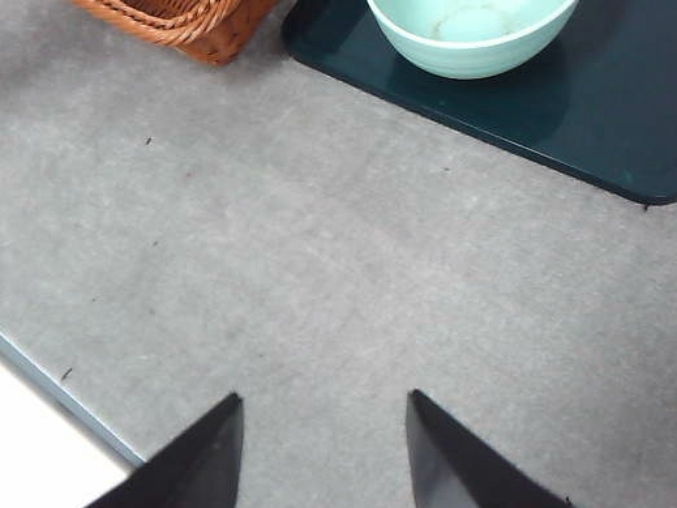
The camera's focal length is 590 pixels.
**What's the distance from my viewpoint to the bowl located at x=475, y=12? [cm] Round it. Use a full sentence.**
Looking through the camera, the bowl located at x=475, y=12 is about 37 centimeters away.

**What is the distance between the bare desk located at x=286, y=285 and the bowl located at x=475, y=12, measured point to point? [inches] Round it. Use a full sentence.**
The bare desk located at x=286, y=285 and the bowl located at x=475, y=12 sit about 8 inches from each other.

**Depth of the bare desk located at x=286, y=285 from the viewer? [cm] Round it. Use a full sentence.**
The bare desk located at x=286, y=285 has a depth from the camera of 33 centimeters.

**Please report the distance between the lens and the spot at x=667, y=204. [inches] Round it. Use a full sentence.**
The spot at x=667, y=204 has a depth from the camera of 12 inches.

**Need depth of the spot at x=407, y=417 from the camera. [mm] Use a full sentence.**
The distance between the lens and the spot at x=407, y=417 is 117 millimeters.

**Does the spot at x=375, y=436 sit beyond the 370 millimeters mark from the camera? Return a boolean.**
false

